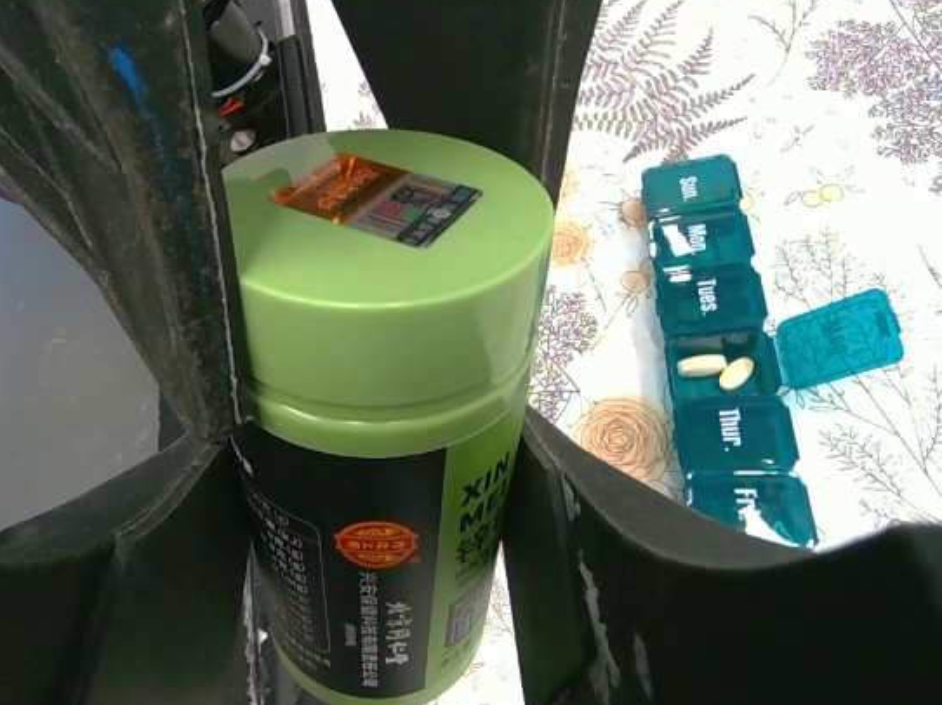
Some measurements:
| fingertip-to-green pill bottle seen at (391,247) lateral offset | Right 2 millimetres |
